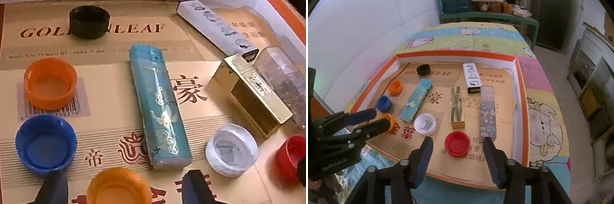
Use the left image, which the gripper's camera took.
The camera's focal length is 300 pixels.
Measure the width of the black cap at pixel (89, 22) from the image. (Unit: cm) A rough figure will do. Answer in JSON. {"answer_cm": 3}
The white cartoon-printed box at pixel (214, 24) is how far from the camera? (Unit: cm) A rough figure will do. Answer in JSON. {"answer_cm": 24}
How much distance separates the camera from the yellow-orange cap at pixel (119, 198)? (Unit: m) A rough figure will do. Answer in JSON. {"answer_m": 0.14}
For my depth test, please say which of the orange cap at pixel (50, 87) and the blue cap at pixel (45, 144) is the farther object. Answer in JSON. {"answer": "orange cap"}
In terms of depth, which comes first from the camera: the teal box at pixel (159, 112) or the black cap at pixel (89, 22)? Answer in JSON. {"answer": "teal box"}
